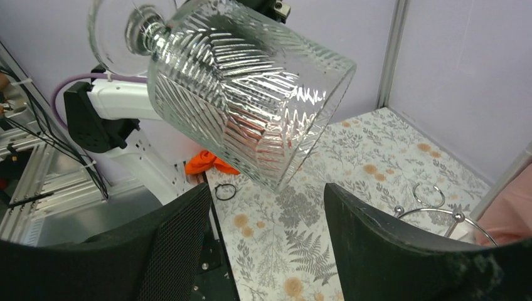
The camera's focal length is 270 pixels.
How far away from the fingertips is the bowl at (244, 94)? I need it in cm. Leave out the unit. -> 6.4
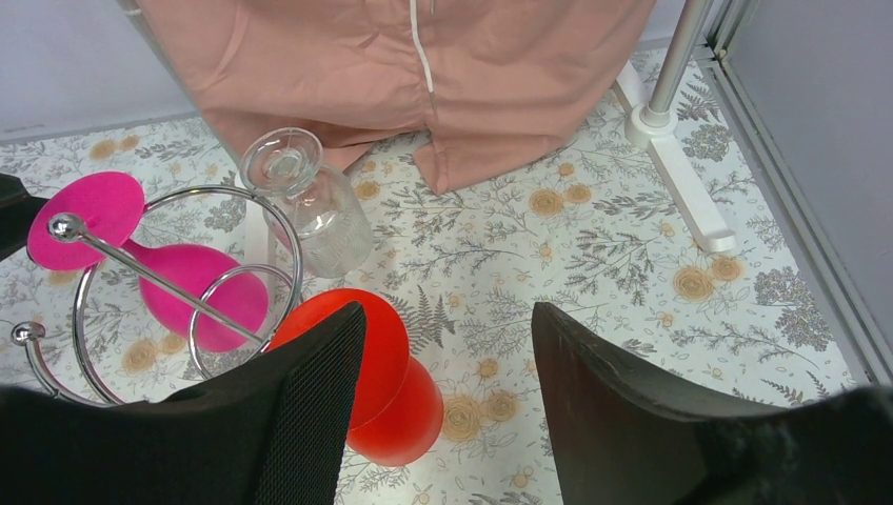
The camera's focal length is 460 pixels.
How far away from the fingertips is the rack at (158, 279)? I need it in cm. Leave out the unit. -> 23.3
